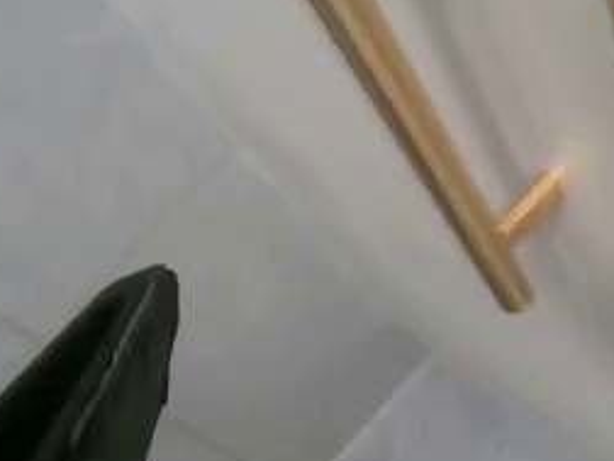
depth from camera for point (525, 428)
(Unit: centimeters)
83 cm

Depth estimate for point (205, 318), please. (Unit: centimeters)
73 cm

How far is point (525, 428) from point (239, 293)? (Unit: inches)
14 in

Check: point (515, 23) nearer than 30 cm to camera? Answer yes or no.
Yes

